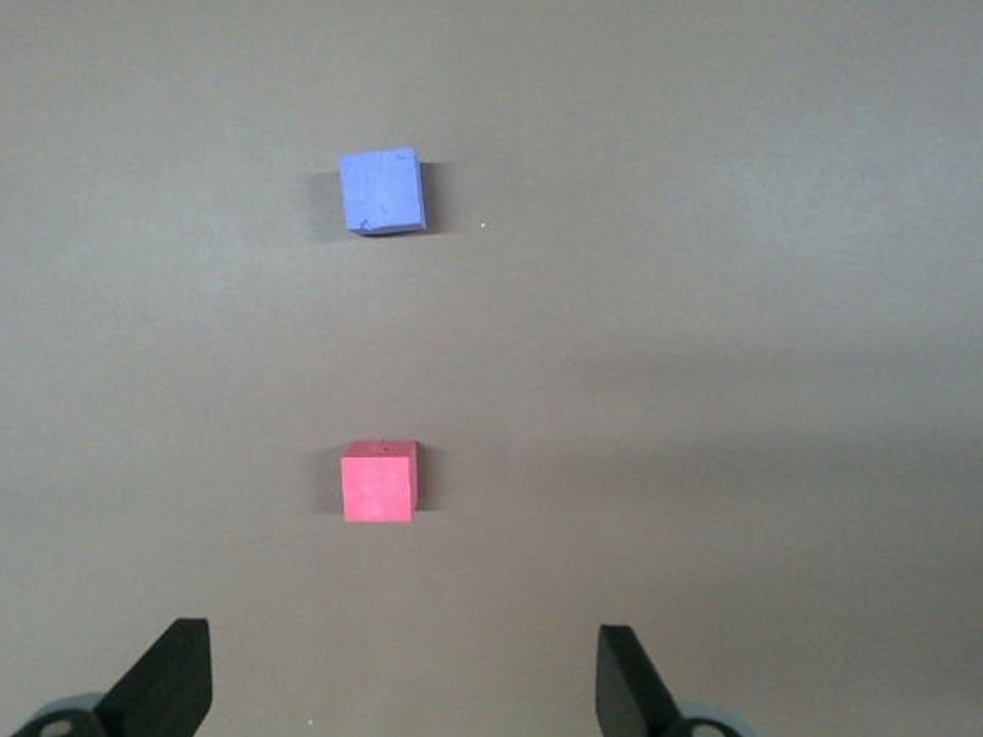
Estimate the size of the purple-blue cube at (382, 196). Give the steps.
True span ≈ 6.4 cm
Opposite edges: (378, 152), (386, 234)
Span in the image = √((386 − 378)² + (234 − 152)²) = 82 px
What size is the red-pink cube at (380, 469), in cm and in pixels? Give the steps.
True span ≈ 7.4 cm
Opposite edges: (380, 441), (380, 522)
Span in the image = 522 − 441 = 81 px
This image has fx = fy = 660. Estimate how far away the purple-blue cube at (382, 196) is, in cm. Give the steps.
Distance = focal length × true span / span in the image = 660 × 6.4 / 82 = 51.5 cm
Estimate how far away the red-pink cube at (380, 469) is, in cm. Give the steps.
Distance = focal length × true span / span in the image = 660 × 7.4 / 81 = 60.3 cm
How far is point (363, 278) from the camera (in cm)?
59.8
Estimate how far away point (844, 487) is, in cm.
61.6
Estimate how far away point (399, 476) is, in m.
0.57
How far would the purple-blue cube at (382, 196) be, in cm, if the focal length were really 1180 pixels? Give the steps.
Distance = focal length × true span / span in the image = 1180 × 6.4 / 82 = 92.1 cm
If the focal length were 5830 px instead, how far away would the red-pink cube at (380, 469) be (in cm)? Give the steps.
Distance = focal length × true span / span in the image = 5830 × 7.4 / 81 = 532.6 cm
